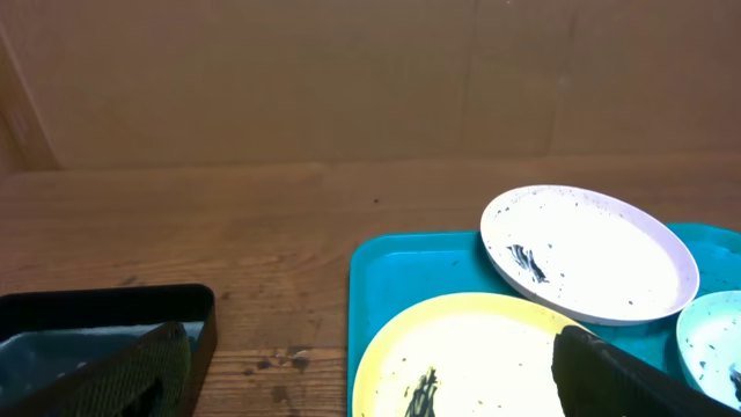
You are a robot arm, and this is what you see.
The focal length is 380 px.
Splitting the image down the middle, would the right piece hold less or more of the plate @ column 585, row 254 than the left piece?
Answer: More.
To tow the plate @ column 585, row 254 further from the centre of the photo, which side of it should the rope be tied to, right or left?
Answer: Right.
